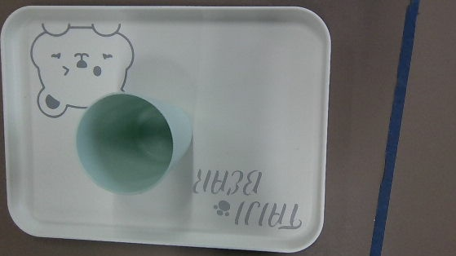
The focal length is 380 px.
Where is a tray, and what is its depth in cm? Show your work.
Position in the image: (245, 69)
Endpoints: (5, 129), (325, 129)
Apparent span = 325 - 5 = 320 px
Actual span ≈ 30.8 cm
Distance from the camera = focal length · actual span / apparent span = 380 · 30.8 / 320 = 36.6 cm
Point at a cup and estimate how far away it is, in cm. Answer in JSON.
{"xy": [133, 138], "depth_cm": 35.3}
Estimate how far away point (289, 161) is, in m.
0.351
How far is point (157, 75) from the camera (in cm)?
35.5
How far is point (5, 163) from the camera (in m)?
0.378
